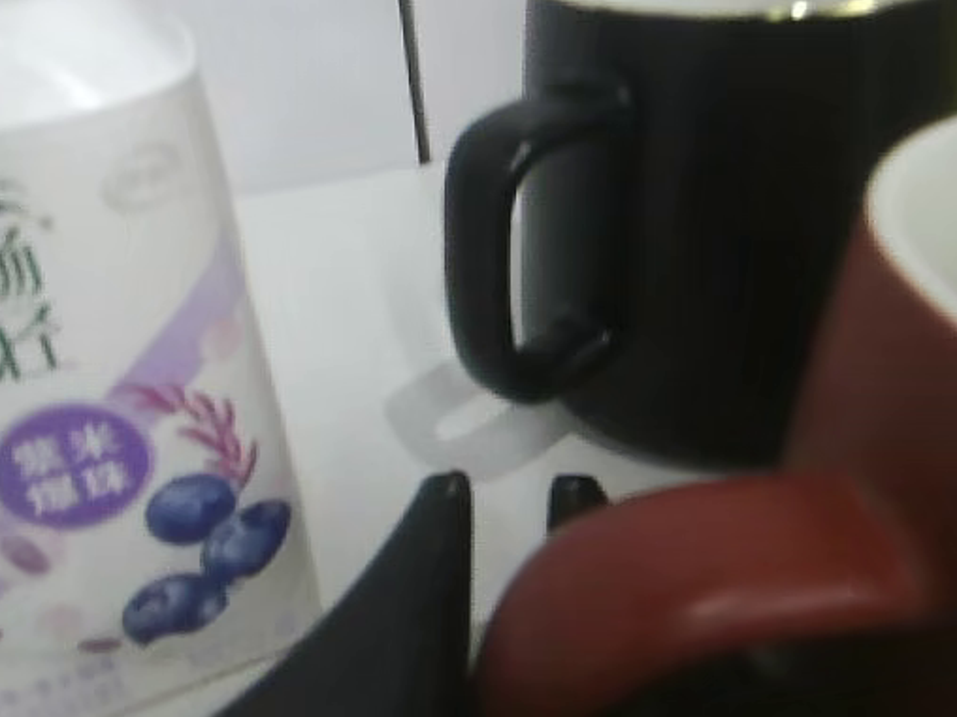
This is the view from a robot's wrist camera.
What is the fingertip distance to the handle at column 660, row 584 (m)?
0.054 metres
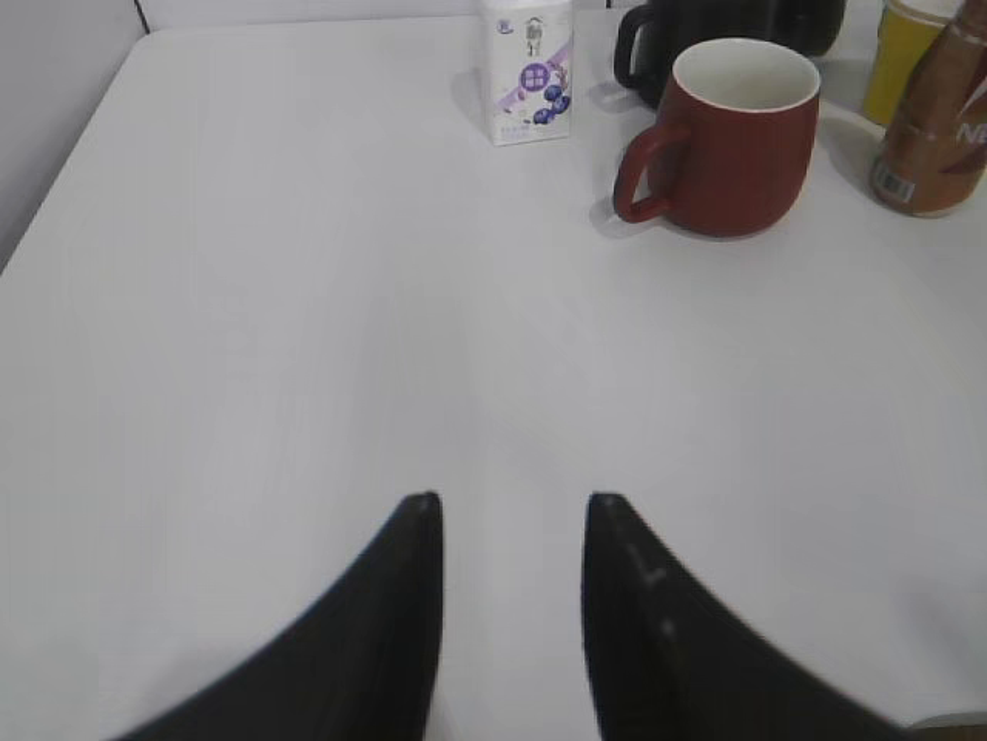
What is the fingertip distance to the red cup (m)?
0.334 metres
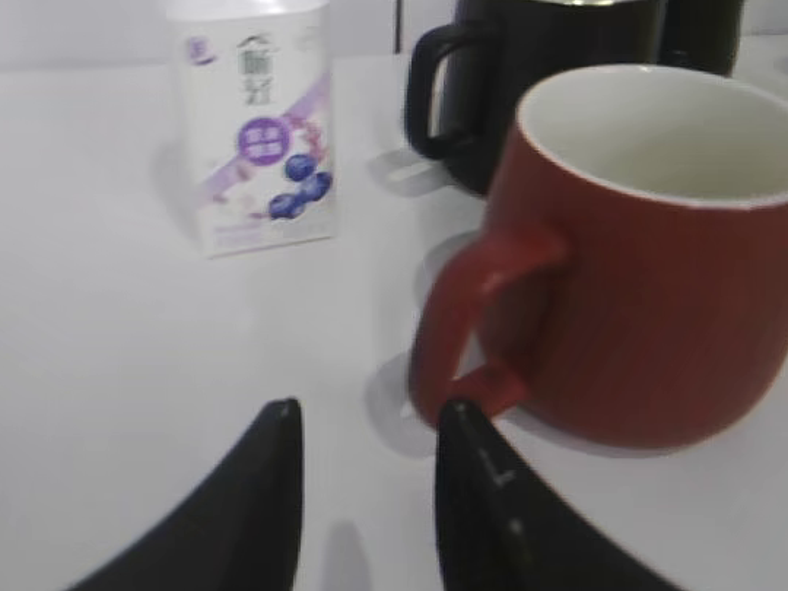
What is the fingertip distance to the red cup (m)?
0.085 metres
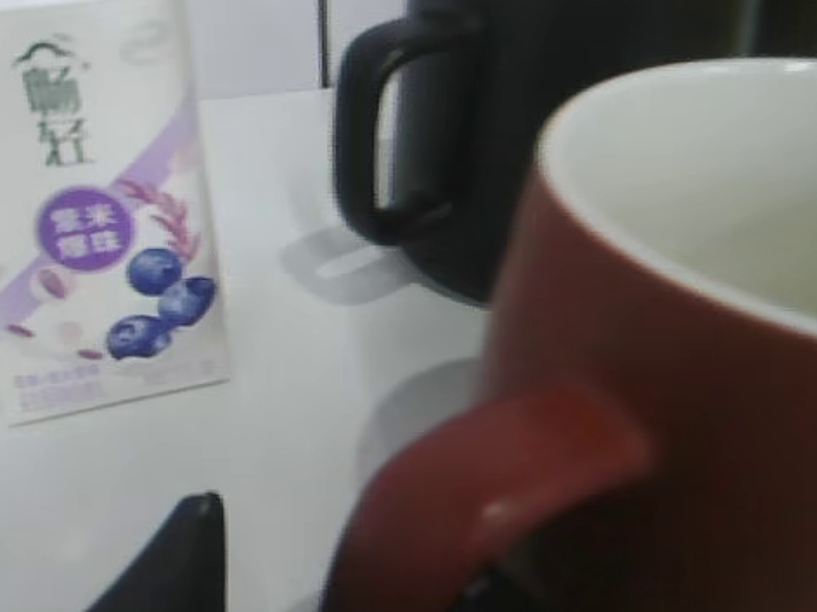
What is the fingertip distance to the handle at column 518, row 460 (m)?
0.039 metres
